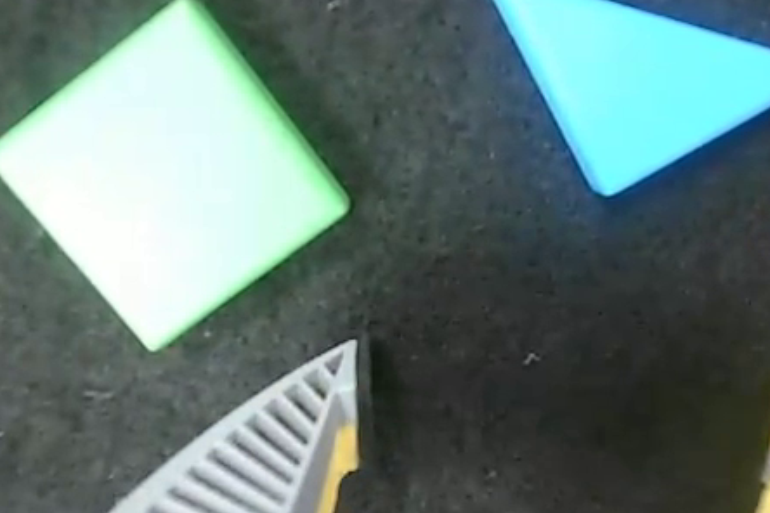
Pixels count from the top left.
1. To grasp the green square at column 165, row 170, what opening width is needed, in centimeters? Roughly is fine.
4 centimeters
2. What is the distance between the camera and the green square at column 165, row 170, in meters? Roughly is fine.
0.11 meters
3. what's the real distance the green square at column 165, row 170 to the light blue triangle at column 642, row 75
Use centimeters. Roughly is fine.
6 centimeters
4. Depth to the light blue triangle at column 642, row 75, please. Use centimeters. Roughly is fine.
11 centimeters
